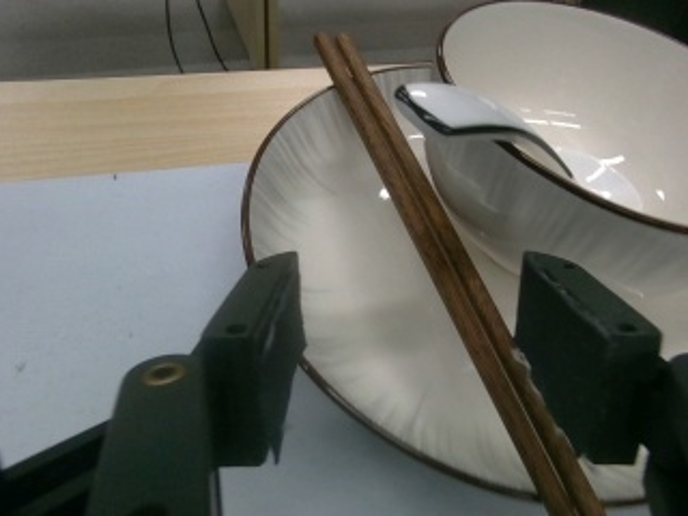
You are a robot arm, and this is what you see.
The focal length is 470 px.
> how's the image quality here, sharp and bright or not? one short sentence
It's a bit dim and soft, with small bright glints inside the bowl.
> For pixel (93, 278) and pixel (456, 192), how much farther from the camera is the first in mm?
26 millimeters.
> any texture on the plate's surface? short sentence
Yes, faint ridges fan out toward the rim.
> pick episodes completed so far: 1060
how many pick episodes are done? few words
1060 episodes
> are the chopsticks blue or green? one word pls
Brown
